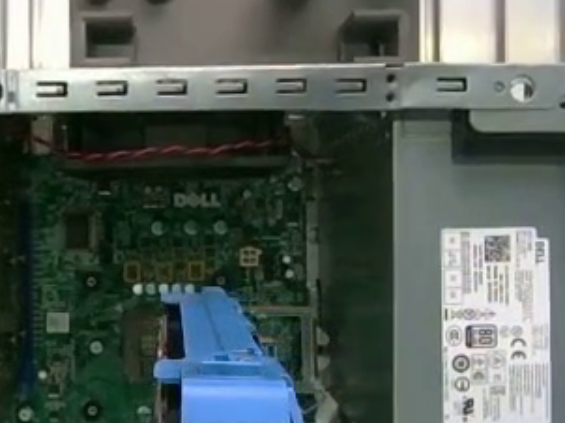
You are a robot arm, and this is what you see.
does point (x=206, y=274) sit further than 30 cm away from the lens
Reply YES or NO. YES
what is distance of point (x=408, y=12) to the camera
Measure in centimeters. about 46.0 cm
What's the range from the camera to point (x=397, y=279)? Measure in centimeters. about 29.8 cm
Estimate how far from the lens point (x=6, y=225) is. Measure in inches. about 14.2 in
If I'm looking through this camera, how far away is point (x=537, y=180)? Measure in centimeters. about 30.6 cm
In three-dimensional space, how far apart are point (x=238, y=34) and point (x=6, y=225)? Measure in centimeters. about 17.8 cm
